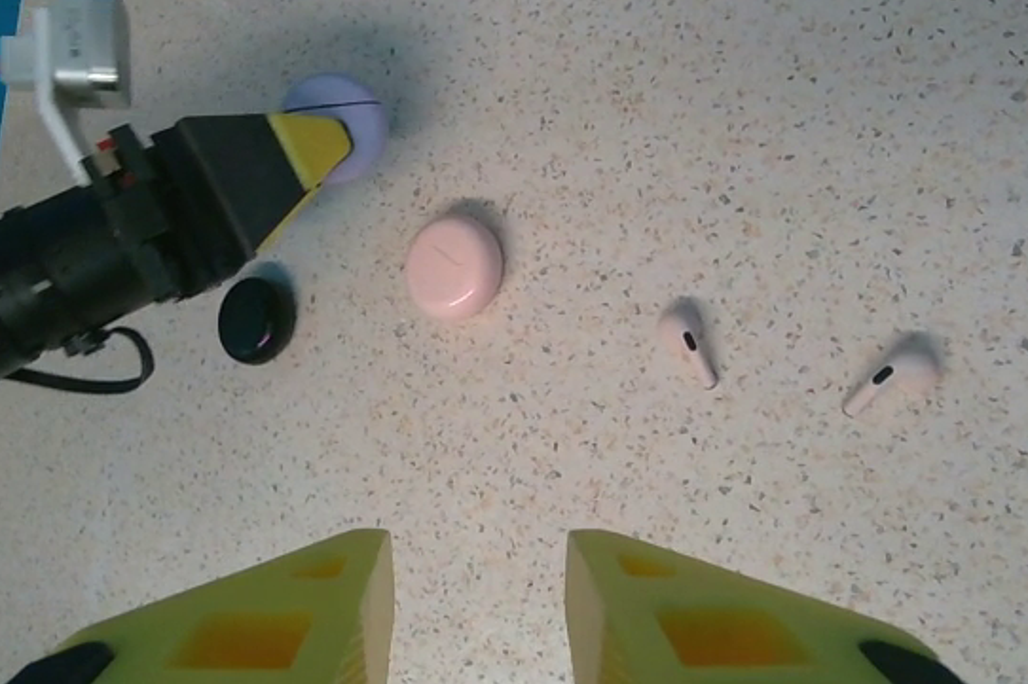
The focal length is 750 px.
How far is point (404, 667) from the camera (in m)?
0.344
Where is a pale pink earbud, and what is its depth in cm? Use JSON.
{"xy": [689, 343], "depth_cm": 28.4}
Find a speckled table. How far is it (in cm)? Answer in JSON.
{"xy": [769, 55], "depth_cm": 29.6}
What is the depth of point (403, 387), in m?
0.369
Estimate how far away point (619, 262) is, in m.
0.317
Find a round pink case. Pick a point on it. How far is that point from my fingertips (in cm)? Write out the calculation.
Where the fingertips would meet: at (478, 565), depth ~ 9.3 cm
Round pink case: at (454, 266), depth ~ 33.8 cm
Ahead = object depth - fingertip depth = 33.8 - 9.3 = 24.5 cm
Right of the fingertips ~ -0.7 cm
Down from the fingertips ~ -4.5 cm
Total distance = sqrt(ahead**2 + right**2 + down**2) = sqrt(24.5**2 + (-0.7)**2 + (-4.5)**2) = 24.9 cm
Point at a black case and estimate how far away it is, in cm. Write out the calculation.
Position in the image: (257, 321)
Edge pixels: (257, 277), (257, 364)
Size in the image = 364 - 277 = 87 px
Real size ~ 4.8 cm
Distance from the camera = focal length * real size / size in the image = 750 * 4.8 / 87 = 41.4 cm
